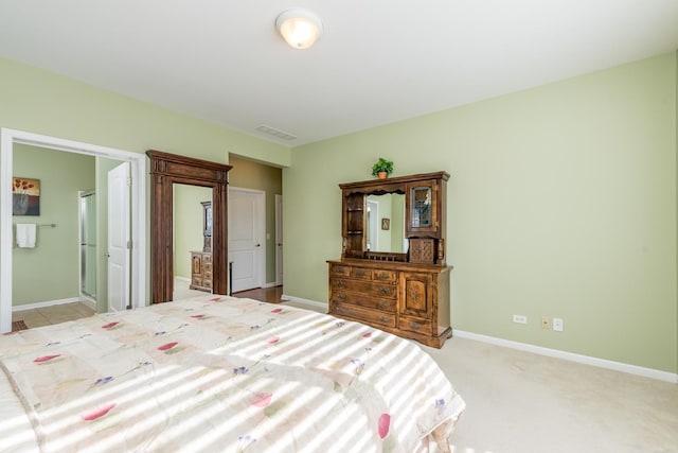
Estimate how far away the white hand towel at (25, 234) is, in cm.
434.0
